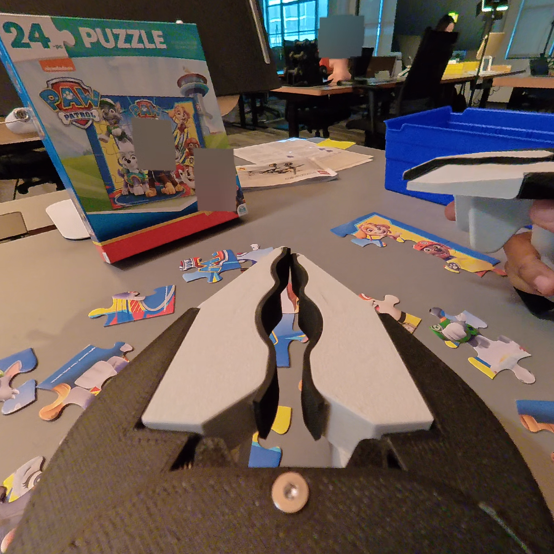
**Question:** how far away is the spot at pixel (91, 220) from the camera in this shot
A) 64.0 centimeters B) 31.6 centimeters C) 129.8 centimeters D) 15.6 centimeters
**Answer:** B

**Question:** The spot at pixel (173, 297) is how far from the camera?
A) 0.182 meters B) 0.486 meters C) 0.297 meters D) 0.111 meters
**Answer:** C

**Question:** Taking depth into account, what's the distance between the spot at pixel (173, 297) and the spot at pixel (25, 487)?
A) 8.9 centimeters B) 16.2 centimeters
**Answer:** B

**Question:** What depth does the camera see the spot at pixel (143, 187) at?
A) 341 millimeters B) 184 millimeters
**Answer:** A

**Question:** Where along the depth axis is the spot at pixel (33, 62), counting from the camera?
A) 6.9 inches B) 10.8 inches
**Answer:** B

